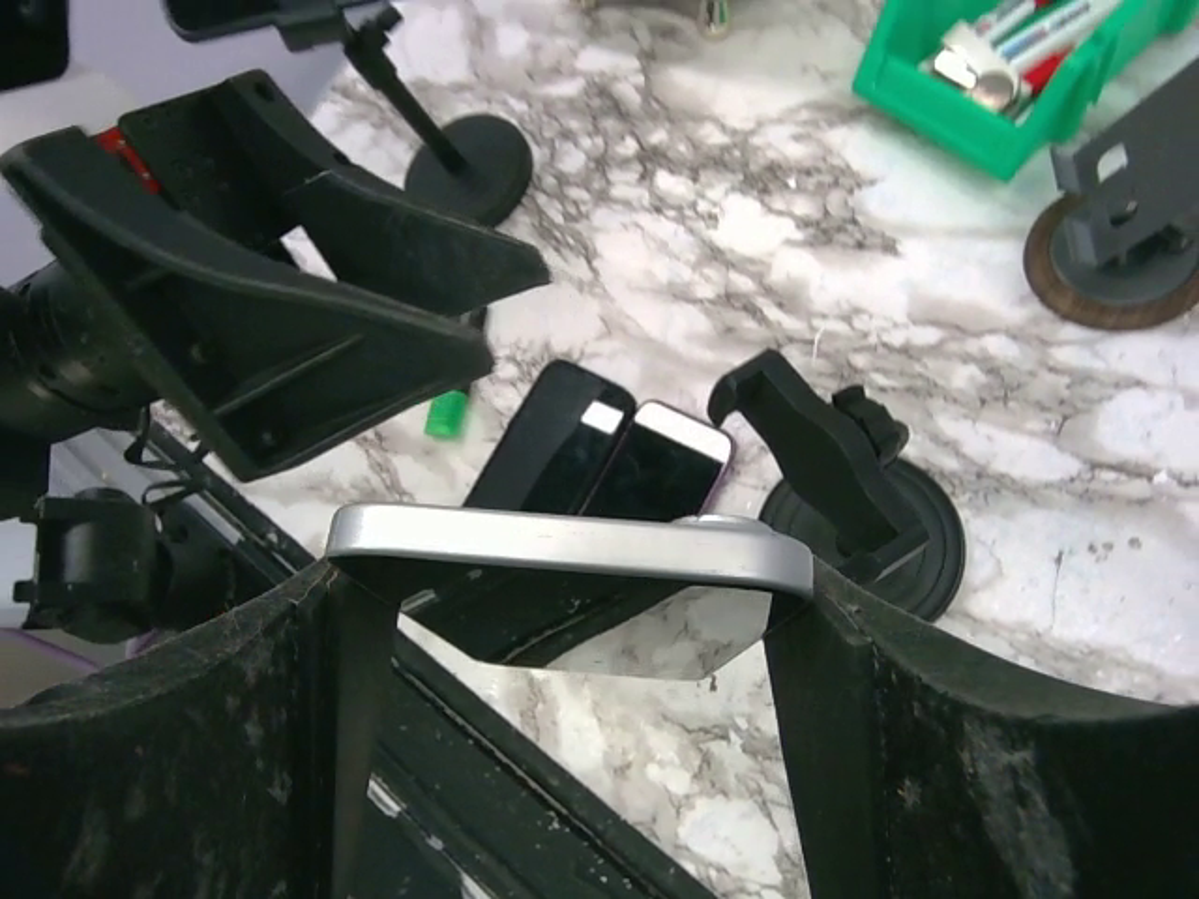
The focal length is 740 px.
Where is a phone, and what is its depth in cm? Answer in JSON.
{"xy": [667, 463], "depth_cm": 46.0}
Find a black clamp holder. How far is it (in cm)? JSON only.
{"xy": [868, 514], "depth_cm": 21.7}
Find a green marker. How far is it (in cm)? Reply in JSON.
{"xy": [446, 411], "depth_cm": 52.2}
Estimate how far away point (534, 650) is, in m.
0.146
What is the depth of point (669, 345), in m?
0.492
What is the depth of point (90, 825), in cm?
6.0
